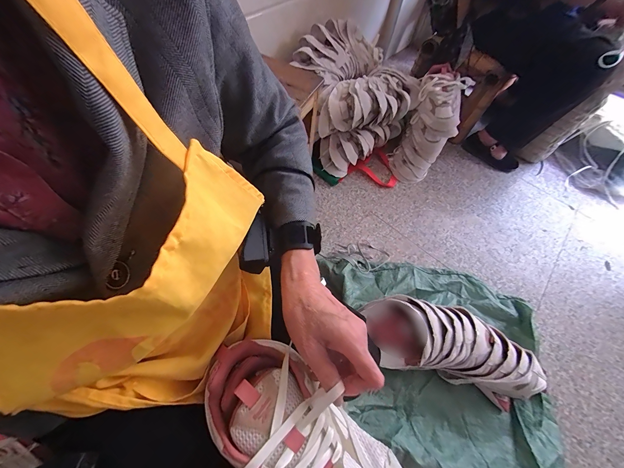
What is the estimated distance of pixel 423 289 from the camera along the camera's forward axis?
73.1 cm

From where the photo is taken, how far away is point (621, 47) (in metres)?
0.61

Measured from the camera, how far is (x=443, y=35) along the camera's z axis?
0.81 metres

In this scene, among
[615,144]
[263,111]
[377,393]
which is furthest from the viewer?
[615,144]

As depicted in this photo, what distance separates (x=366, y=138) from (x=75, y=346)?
2.707 feet

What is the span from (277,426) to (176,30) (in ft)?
1.07

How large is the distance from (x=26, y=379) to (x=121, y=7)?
0.24m

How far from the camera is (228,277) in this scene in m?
0.33

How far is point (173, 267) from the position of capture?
6.67 inches

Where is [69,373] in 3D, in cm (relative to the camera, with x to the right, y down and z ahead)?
(-17.4, 10.1, 19.1)

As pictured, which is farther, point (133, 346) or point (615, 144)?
point (615, 144)

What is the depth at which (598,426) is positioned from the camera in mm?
610

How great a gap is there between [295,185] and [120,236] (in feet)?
0.56

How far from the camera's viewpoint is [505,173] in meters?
0.94

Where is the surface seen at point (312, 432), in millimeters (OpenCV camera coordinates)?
(0, 195, 261)

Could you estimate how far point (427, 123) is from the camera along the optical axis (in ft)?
2.69

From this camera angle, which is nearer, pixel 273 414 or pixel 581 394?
pixel 273 414

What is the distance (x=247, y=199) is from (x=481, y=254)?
817 mm

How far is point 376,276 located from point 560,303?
0.52 m

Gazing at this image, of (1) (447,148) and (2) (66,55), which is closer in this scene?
(2) (66,55)

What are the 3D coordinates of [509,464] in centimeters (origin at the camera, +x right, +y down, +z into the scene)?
(41.9, 48.8, 56.1)

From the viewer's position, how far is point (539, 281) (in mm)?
777

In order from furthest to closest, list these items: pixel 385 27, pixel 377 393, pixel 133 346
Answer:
pixel 385 27, pixel 377 393, pixel 133 346
